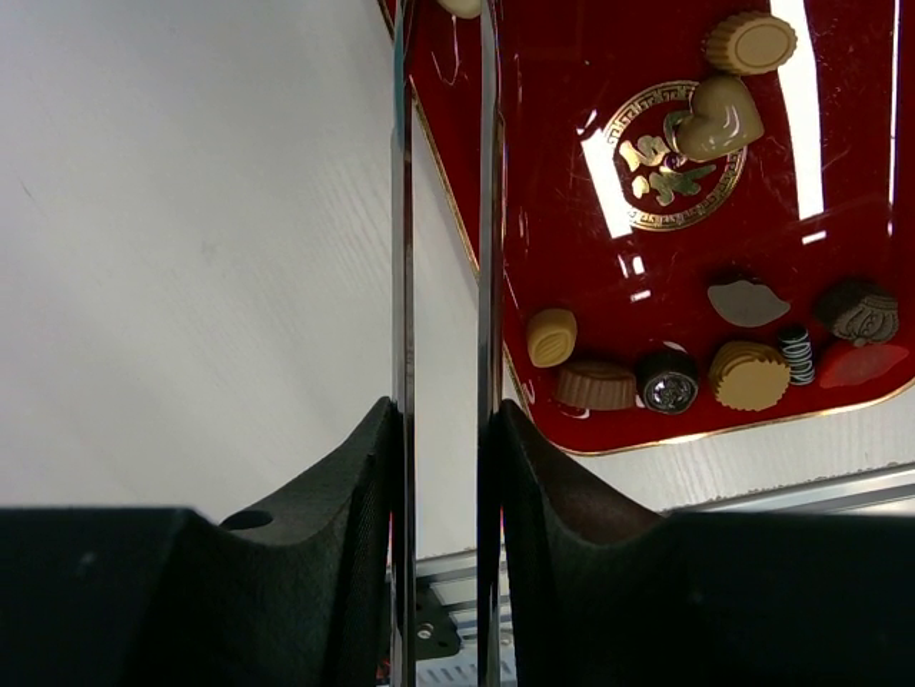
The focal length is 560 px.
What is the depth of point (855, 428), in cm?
26.3
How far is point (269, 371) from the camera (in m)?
0.289
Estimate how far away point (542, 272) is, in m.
0.240
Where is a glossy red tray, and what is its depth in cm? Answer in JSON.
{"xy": [808, 211], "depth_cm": 21.4}
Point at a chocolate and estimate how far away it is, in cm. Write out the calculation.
Position in the image: (665, 372)
Edge pixels: (667, 351), (667, 412)
Apparent span = 412 − 351 = 61 px
Real span ≈ 2.7 cm
Distance from the camera = focal length × real span ÷ apparent span = 560 × 2.7 ÷ 61 = 24.8 cm
